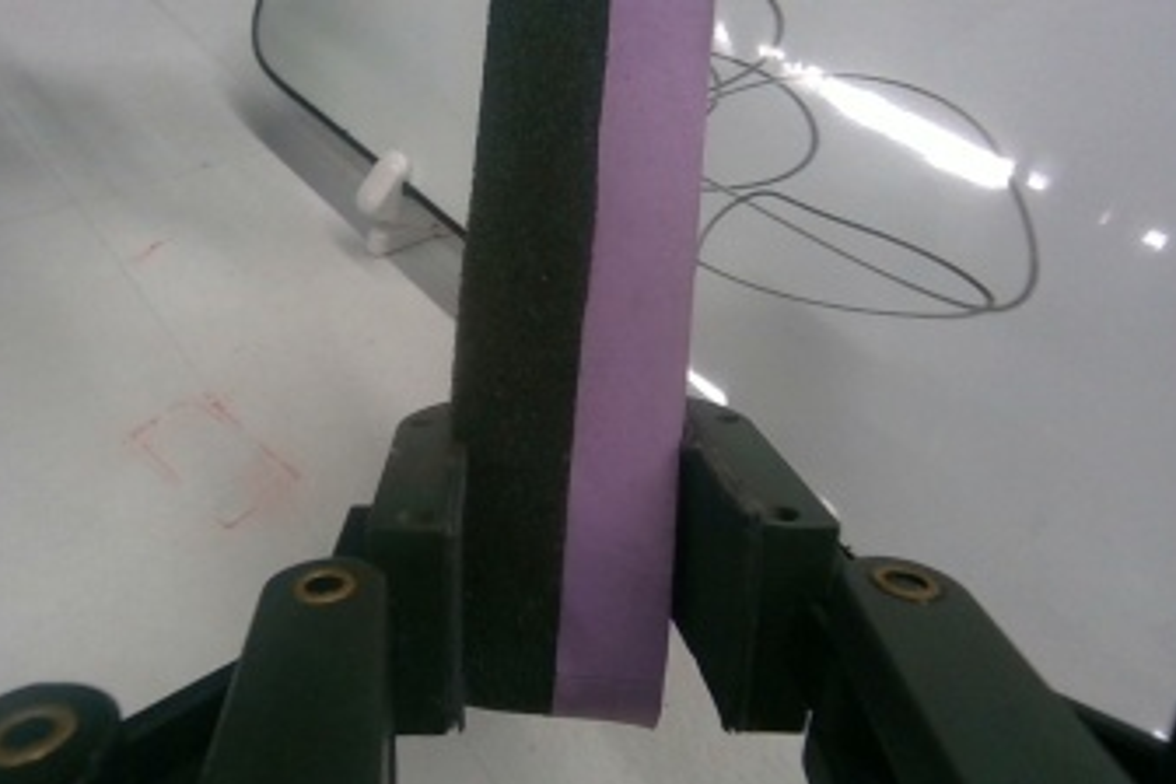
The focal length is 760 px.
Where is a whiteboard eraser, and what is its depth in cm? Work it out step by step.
Location: (579, 330)
Endpoints: (455, 347), (689, 363)
Size in pixels = sqrt((689 - 455)^2 + (363 - 347)^2) = 235 px
Real size: about 2.8 cm
Depth = focal length * real size / size in pixels = 760 * 2.8 / 235 = 9.1 cm
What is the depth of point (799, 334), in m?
0.181
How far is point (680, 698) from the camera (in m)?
0.174
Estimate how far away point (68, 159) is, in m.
0.289
